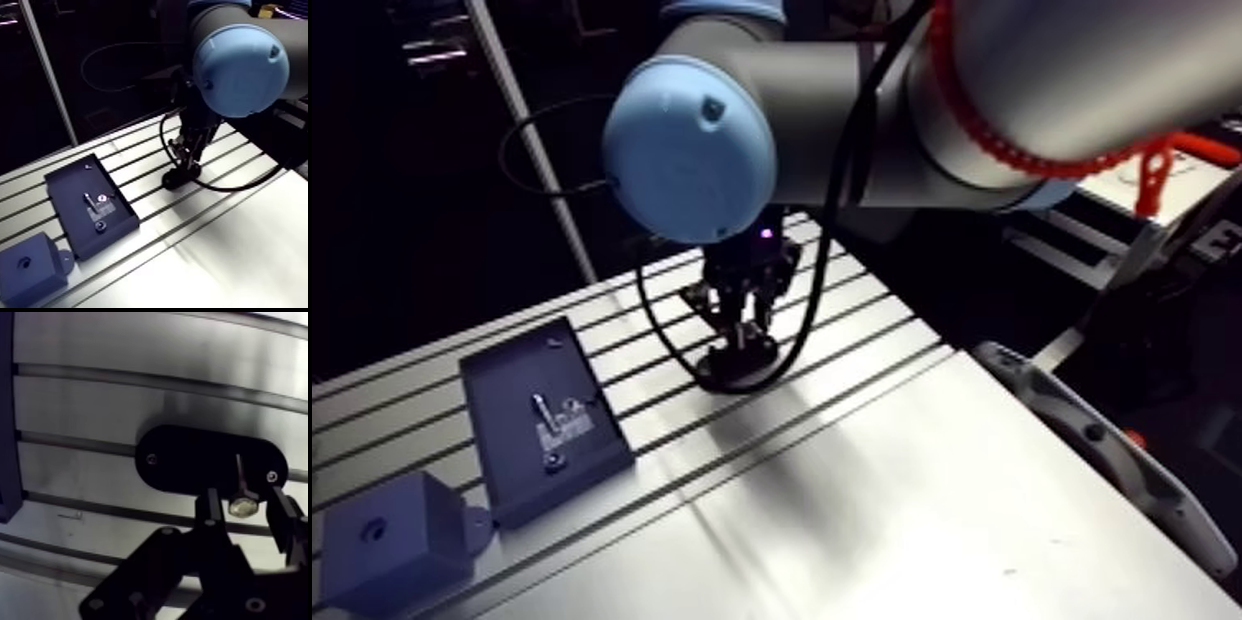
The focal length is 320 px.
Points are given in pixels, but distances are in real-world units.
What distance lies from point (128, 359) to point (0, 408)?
0.09m

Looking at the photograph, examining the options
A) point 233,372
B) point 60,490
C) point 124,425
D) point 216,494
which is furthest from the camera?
point 60,490

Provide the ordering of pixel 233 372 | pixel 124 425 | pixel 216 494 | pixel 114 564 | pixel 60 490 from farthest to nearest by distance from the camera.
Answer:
pixel 114 564
pixel 60 490
pixel 124 425
pixel 233 372
pixel 216 494

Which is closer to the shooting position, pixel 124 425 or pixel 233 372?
pixel 233 372

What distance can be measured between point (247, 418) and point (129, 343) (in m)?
0.09

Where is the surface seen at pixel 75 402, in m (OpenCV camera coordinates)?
(-0.054, -0.043, 0.208)

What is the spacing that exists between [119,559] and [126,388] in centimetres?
14.1

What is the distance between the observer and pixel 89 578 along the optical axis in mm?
267

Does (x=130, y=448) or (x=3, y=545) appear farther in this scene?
(x=3, y=545)

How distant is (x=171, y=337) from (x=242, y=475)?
0.314 feet

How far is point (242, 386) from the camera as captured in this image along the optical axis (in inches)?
7.50

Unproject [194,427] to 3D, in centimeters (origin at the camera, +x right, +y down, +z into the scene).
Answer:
(2.6, -2.6, 20.5)

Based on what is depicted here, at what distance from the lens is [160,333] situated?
18.4cm

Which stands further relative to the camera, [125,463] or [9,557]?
[9,557]

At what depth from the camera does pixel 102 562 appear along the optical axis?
25.9 centimetres

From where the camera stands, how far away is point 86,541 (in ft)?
0.82

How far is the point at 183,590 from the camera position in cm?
26.0

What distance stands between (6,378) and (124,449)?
0.325 feet

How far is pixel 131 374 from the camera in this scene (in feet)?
0.66

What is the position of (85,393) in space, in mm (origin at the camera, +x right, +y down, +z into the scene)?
(-47, -48, 205)

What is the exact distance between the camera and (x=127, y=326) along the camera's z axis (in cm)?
18.5

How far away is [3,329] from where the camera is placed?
0.18 metres
